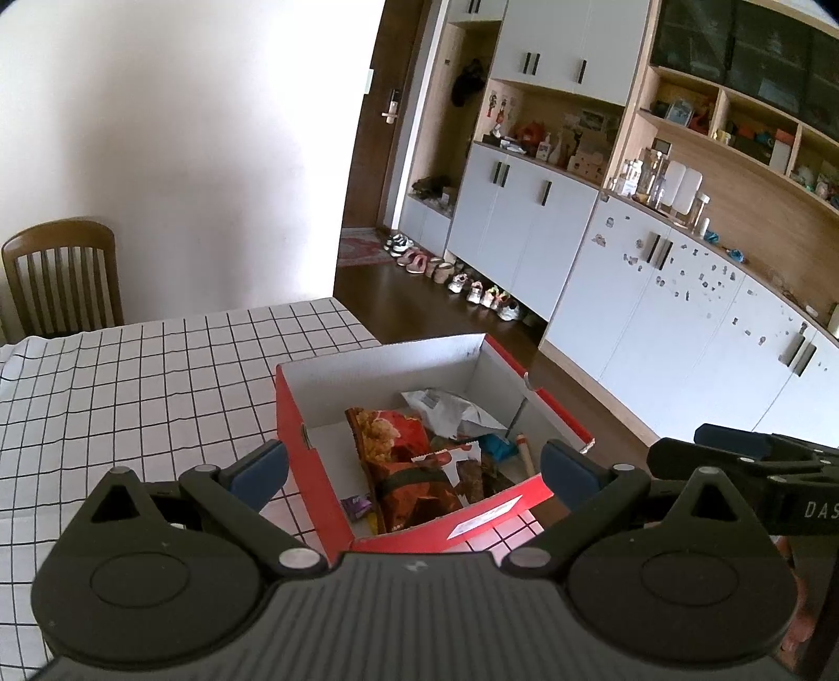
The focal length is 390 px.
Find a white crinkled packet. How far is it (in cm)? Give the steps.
Location: (446, 412)
Edges: (406, 401), (497, 432)
Size in the image = √((497 - 406)² + (432 - 401)²) = 96 px
True size ≈ 11.8 cm
Depth = focal length · true size / size in the image = 390 · 11.8 / 96 = 47.9 cm
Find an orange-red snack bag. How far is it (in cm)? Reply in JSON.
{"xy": [415, 472], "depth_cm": 31.7}
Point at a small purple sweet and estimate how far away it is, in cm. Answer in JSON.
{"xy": [357, 506], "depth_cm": 38.3}
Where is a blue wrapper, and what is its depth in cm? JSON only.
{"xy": [496, 446], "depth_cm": 44.8}
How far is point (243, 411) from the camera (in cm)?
45.8
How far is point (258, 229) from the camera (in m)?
1.17
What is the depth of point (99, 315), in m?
0.90
